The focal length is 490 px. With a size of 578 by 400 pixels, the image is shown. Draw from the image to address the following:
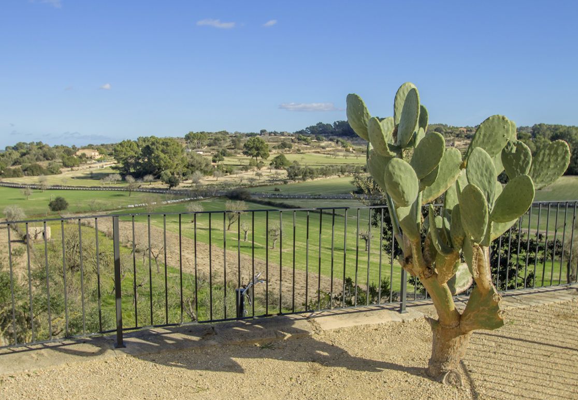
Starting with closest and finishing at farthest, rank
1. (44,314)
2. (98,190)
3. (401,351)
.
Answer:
(401,351) < (44,314) < (98,190)

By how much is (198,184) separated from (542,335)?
1865 inches

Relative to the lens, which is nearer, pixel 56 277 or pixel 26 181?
pixel 56 277

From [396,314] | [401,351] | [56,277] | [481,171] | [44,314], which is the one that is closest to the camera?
[481,171]

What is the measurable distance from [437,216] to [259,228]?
28.0m

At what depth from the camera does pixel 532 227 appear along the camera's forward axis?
22189 mm

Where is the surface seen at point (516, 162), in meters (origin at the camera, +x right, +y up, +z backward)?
(1.62, 0.27, -3.56)

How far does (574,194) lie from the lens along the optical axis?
30.2 meters

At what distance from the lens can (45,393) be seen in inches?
128

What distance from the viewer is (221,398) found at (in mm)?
3260

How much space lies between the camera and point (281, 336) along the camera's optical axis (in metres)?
4.25

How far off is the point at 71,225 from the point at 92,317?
8322 millimetres

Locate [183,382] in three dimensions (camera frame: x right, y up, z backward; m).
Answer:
(-0.75, -1.30, -3.47)

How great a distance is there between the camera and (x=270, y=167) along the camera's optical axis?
2644 inches

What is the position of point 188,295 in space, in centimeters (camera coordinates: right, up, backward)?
(-321, -303, -1559)

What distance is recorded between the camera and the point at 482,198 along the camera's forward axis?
9.11 feet

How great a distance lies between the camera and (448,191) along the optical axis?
3678 mm

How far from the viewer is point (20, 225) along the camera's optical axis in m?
24.8

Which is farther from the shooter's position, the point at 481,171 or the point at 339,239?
the point at 339,239

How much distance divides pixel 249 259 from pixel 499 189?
18.9 m

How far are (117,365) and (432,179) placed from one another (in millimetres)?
2665

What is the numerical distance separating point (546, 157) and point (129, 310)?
14337mm

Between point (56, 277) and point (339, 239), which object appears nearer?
point (56, 277)
